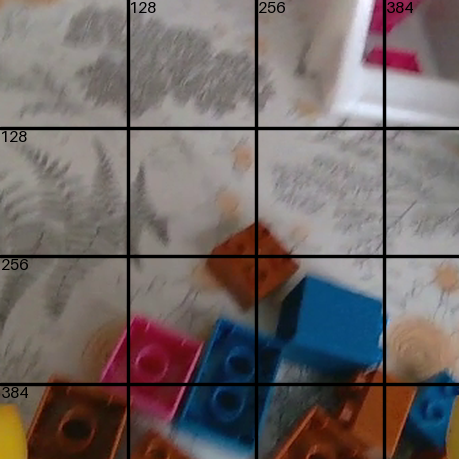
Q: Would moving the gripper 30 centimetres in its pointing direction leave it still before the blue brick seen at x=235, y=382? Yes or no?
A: No.
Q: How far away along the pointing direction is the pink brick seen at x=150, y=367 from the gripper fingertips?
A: Approximately 9.9 centimetres.
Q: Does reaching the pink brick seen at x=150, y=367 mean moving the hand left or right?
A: Left.
